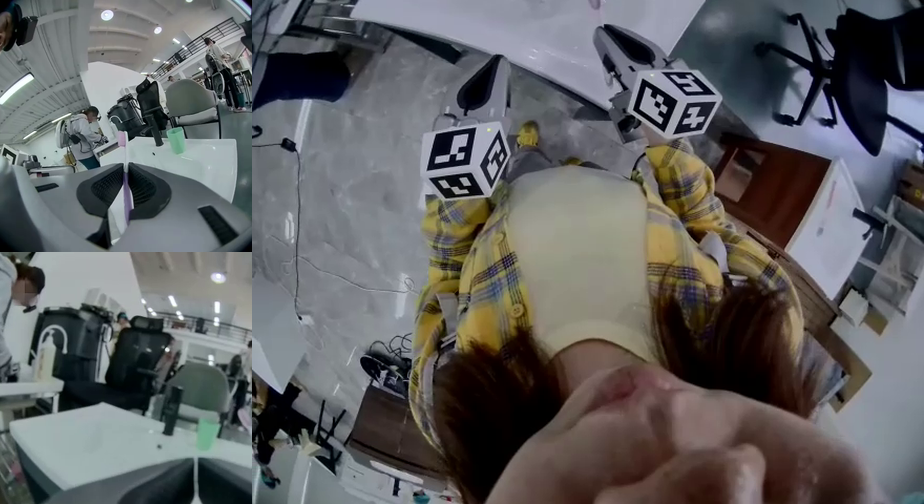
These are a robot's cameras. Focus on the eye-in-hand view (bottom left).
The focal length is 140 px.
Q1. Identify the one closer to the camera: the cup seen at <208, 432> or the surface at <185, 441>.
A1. The cup seen at <208, 432>

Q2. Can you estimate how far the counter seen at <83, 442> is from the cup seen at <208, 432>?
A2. Roughly 35.6 cm

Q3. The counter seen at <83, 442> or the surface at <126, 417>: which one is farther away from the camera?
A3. The surface at <126, 417>

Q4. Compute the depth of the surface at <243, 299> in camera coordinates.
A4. Roughly 398.8 cm

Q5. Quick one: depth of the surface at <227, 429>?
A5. Roughly 169.1 cm

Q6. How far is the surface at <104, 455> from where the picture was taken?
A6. Roughly 33.2 cm

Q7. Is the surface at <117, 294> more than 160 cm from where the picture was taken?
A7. Yes

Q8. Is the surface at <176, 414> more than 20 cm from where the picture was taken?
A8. Yes

